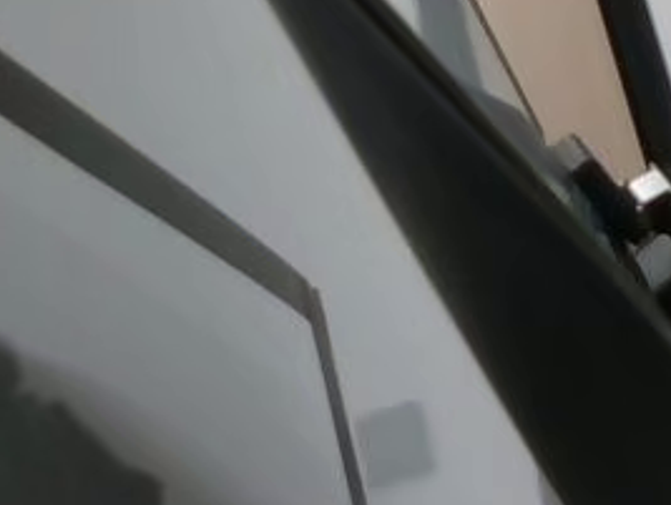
In the comparison between pixel (287, 187) and pixel (51, 144), the closer to the camera is pixel (51, 144).
A straight line from pixel (51, 144) to pixel (49, 466) would be 0.073 meters long.
Between pixel (232, 202) and pixel (287, 187), the distance is 0.069 meters.
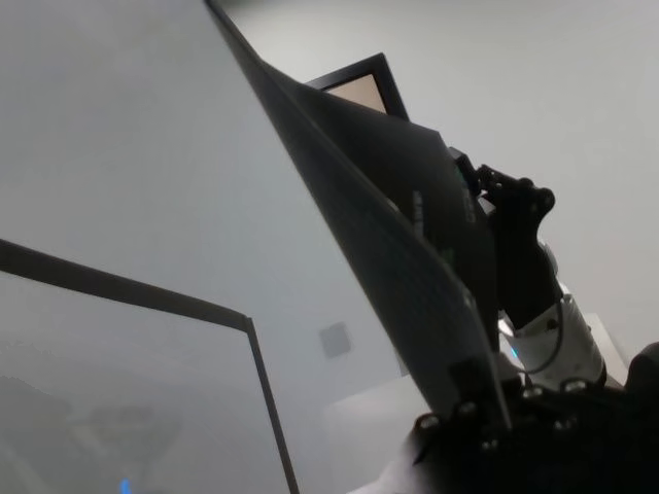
In the comparison between pixel (60, 234) and pixel (134, 208), the closer to the camera is pixel (60, 234).
A straight line from pixel (313, 79) to pixel (114, 58) would be 1.581 meters long.
Between pixel (49, 274) and pixel (552, 136), the distance is 1.700 meters.
